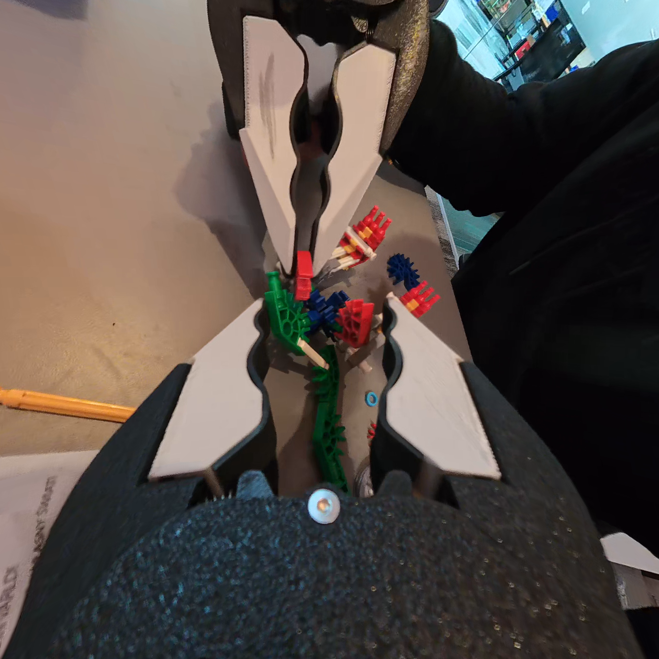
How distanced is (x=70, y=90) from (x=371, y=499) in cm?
23.1

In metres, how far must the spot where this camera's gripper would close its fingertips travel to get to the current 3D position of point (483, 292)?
0.252

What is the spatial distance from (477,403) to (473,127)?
32.1cm

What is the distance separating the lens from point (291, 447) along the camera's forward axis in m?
0.152

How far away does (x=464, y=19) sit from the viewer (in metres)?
3.653

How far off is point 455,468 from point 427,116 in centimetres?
31.6

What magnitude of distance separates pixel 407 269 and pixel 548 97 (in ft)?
0.801

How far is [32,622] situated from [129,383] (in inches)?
3.66

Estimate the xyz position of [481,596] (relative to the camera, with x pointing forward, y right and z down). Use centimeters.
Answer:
(4.1, 2.3, 4.0)

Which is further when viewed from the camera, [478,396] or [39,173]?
[39,173]

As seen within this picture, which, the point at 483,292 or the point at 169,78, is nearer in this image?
the point at 169,78

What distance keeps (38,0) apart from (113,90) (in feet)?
0.176

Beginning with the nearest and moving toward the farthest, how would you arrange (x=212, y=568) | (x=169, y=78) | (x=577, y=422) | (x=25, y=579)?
(x=212, y=568) → (x=25, y=579) → (x=169, y=78) → (x=577, y=422)

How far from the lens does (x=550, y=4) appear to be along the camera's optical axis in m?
3.326

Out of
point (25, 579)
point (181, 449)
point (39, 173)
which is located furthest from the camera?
point (39, 173)

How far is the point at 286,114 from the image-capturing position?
0.119 m

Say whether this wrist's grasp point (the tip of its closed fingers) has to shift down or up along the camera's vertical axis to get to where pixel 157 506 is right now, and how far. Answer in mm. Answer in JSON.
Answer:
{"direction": "down", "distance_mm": 51}

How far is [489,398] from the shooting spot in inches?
3.08

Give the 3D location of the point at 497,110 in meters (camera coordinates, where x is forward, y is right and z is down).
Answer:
(0.280, 0.170, -0.223)

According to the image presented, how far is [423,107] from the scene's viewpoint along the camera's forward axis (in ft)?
0.841

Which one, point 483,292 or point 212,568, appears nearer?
point 212,568

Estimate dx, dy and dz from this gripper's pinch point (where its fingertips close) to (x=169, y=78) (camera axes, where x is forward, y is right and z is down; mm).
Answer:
(30, -105, -149)

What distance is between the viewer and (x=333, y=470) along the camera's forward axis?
0.501 ft

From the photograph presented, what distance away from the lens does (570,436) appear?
9.93 inches

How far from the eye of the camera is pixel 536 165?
30.4 cm

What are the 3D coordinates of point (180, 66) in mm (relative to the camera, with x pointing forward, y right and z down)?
(189, -102, -180)

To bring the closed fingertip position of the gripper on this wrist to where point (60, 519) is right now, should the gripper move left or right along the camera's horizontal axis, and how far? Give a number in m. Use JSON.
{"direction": "left", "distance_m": 0.052}
